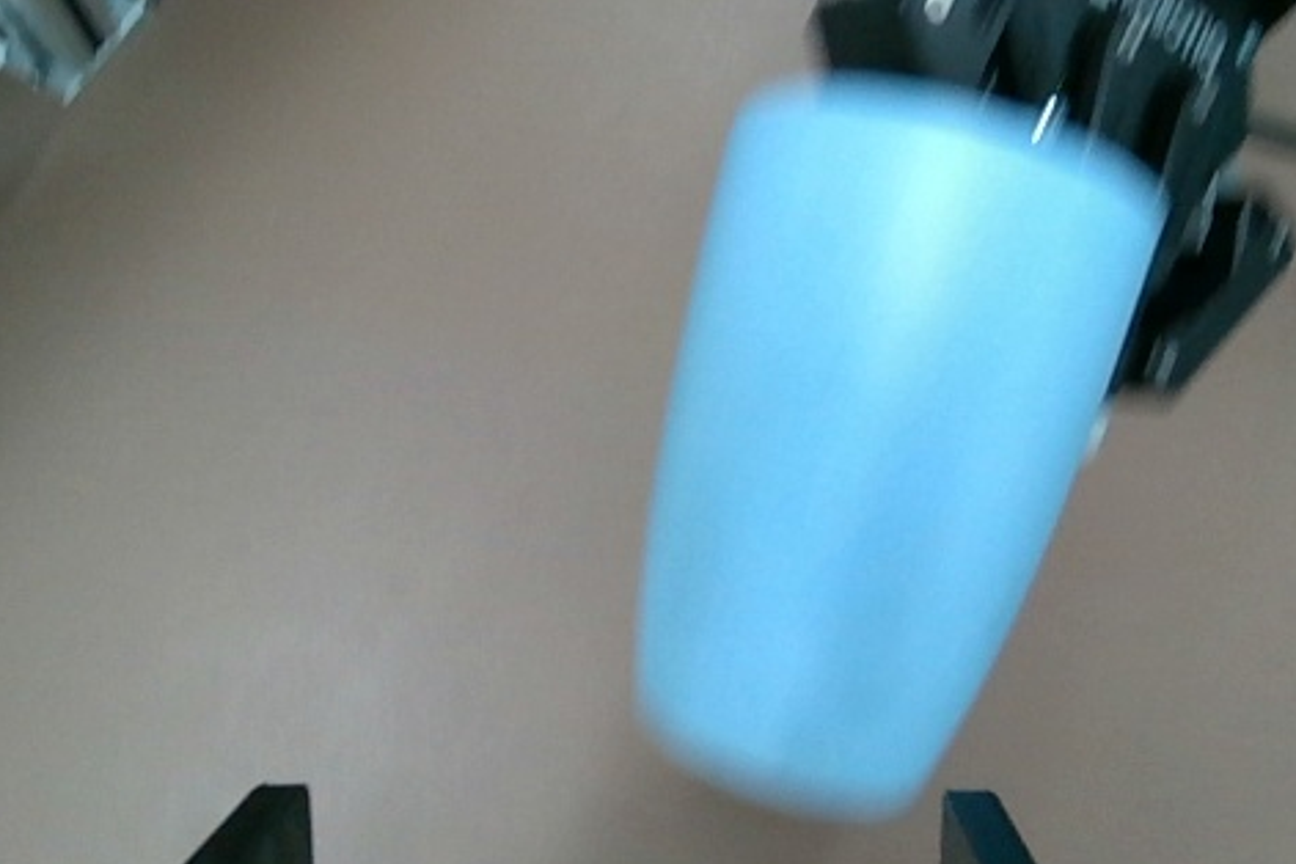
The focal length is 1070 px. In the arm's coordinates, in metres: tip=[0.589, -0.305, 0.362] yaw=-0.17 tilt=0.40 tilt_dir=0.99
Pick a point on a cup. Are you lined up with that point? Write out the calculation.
Cup: pixel (884, 480)
Where the gripper would land: (559, 740)
Error right in the image: about 0.043 m
Error up in the image: about 0.051 m
Image right, in the arm's axes = (cos(yaw), sin(yaw)) = (cos(-0.17), sin(-0.17)) = (0.986, -0.169)
Image up, in the arm's axes = (-sin(yaw), cos(yaw)) = (0.169, 0.986)
Move = error right * image right + error up * image up = 0.043 * (0.986, -0.169) + 0.051 * (0.169, 0.986) = (0.051, 0.043) m
New position = tip + move = (0.589, -0.305) + (0.051, 0.043) = (0.640, -0.262) m
Length of the move = sqrt(0.051^2 + 0.043^2) = 0.067 m
Lined up (within 0.02 m)? 0.067 >= 0.02, so no
